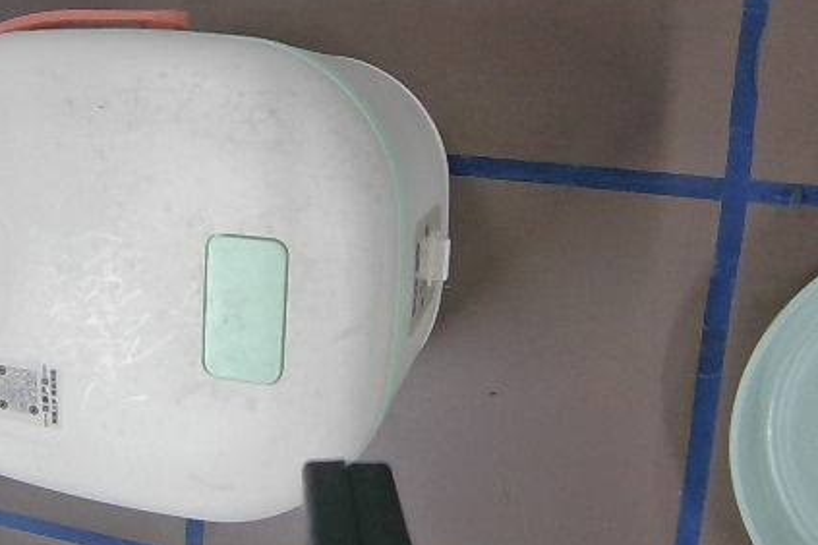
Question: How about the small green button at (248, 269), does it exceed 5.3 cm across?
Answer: no

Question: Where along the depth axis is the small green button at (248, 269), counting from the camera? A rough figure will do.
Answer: 27 cm

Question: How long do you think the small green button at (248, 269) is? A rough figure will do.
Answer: 4 cm

